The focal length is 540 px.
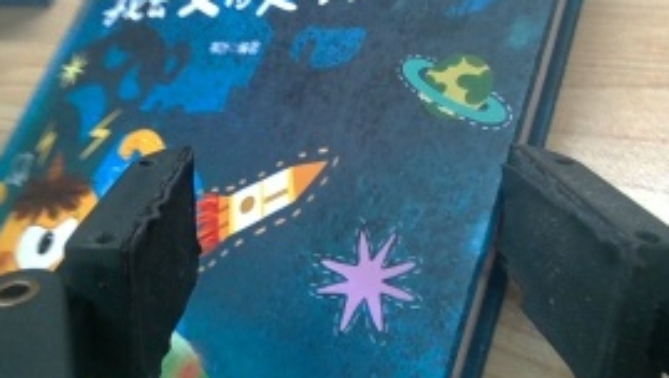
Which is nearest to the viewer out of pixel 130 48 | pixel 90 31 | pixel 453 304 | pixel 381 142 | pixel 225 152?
pixel 453 304

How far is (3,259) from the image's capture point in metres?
0.194

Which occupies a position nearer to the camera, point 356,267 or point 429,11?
point 356,267

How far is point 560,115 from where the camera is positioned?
12.3 centimetres

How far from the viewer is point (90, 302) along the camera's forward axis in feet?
0.222

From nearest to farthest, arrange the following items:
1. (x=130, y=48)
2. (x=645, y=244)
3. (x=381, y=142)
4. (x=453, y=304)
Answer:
(x=645, y=244), (x=453, y=304), (x=381, y=142), (x=130, y=48)

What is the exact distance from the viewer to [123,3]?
0.228m

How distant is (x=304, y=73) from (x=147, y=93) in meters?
0.068

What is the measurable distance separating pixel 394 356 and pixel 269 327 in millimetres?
30

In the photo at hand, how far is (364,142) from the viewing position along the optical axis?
129 mm

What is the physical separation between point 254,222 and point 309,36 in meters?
0.064

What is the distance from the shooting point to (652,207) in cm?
11.5

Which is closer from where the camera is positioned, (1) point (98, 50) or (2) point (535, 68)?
(2) point (535, 68)

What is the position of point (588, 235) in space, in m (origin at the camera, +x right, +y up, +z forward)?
(0.033, -0.006, 0.074)

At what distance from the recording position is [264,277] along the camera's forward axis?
0.123 m

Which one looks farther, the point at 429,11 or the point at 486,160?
the point at 429,11

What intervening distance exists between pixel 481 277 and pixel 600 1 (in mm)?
83

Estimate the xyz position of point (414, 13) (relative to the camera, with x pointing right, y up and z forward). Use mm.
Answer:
(21, 47, 143)

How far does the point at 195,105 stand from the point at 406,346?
11.5 centimetres

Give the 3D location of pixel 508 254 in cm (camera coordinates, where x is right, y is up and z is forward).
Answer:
(3.0, -1.1, 9.5)

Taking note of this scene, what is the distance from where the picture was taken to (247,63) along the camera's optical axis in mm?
174

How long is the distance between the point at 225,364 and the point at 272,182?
48 millimetres

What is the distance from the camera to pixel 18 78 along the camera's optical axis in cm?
26.5
